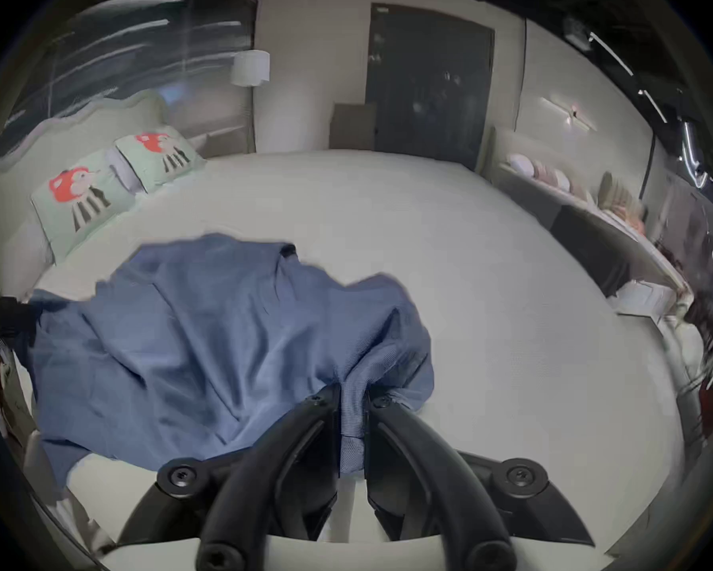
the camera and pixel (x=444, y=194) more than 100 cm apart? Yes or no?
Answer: No
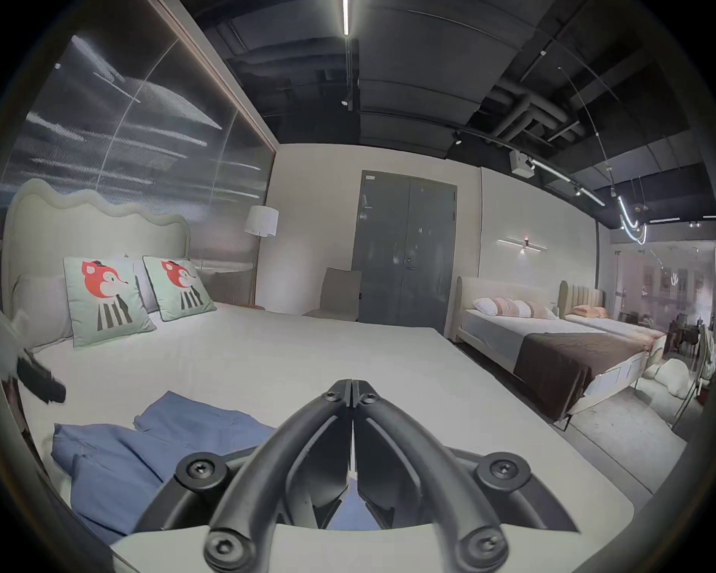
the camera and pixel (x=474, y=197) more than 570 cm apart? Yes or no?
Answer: No
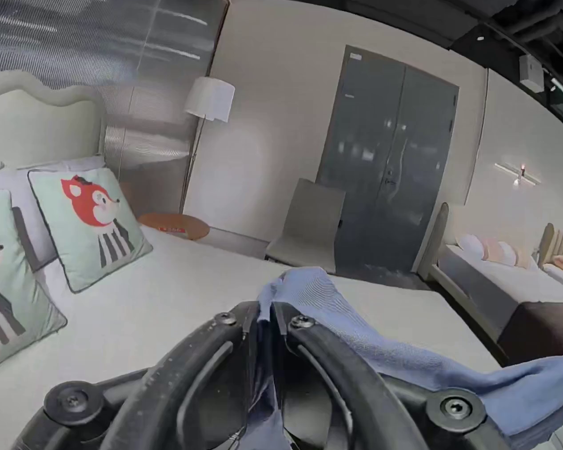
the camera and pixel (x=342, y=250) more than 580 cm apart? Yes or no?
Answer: No
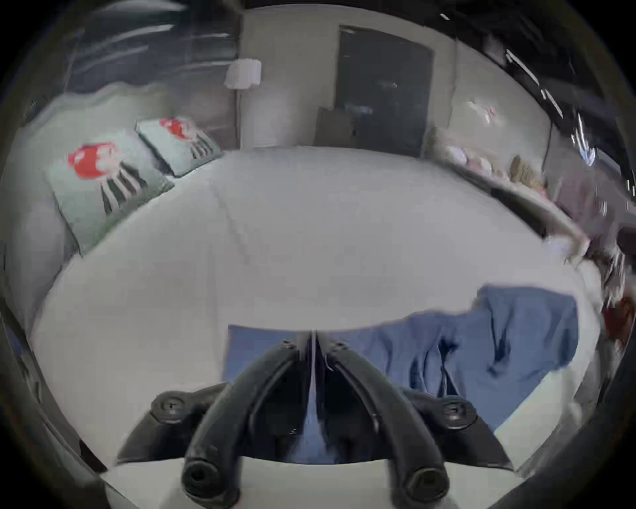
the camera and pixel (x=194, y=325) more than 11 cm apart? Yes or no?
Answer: Yes
